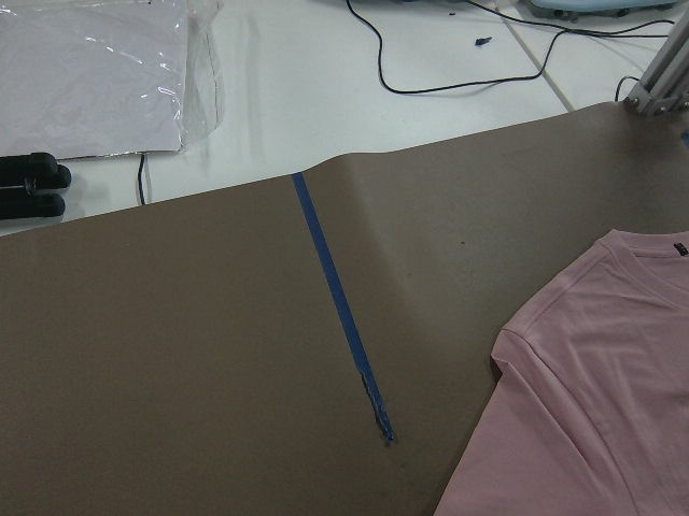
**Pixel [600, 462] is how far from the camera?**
14 inches.

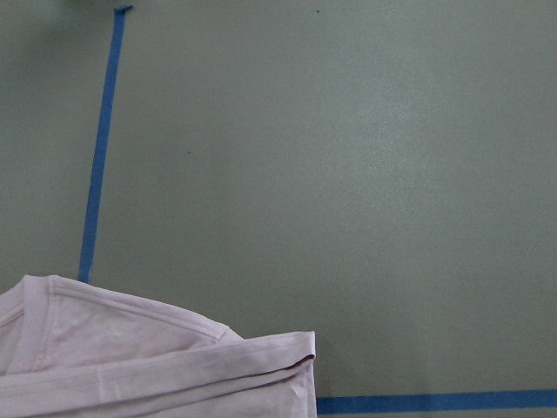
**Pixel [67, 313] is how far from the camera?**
11 inches.

